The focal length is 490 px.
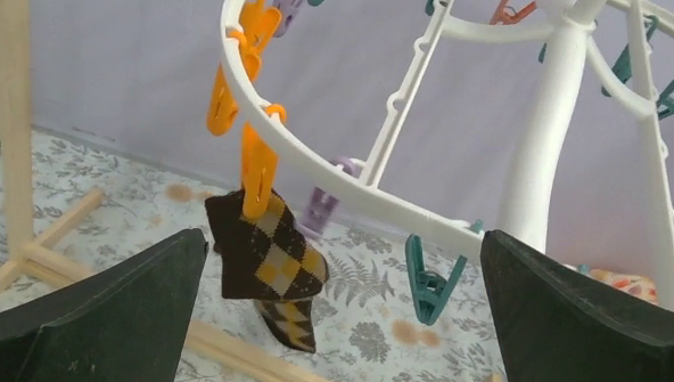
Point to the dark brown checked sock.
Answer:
[265,262]

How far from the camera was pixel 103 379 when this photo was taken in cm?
9.1

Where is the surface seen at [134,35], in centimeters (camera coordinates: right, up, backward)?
(-26.9, 20.6, -65.1)

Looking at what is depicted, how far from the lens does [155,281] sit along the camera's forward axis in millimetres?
114

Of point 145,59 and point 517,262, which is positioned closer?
point 517,262

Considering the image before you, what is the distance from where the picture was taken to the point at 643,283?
817mm

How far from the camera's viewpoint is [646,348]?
0.220ft

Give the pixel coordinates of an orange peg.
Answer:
[259, 169]

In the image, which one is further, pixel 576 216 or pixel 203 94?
pixel 576 216

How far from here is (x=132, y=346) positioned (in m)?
0.103

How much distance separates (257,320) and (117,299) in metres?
0.549

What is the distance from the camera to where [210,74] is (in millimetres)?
682

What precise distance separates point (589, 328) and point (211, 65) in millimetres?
659

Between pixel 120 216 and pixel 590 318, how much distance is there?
675mm

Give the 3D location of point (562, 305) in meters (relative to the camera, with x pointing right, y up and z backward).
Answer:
(0.044, -0.022, -0.094)

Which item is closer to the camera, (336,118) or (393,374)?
(393,374)

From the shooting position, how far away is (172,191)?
0.734 metres

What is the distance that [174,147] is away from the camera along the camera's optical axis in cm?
76.5

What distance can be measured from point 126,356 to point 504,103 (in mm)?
671
